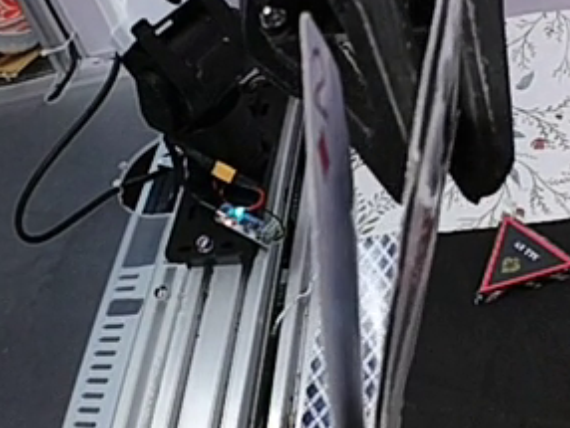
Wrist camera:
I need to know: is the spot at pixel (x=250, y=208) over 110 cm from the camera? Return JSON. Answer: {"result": false}
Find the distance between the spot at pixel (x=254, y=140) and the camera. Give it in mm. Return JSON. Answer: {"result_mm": 515}
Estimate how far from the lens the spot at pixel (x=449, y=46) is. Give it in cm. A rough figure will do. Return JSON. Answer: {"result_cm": 11}
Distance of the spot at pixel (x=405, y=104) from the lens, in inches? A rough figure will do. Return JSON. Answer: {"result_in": 5}
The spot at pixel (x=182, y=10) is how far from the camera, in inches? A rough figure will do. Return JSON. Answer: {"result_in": 17}
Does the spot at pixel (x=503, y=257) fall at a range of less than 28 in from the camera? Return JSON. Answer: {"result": true}
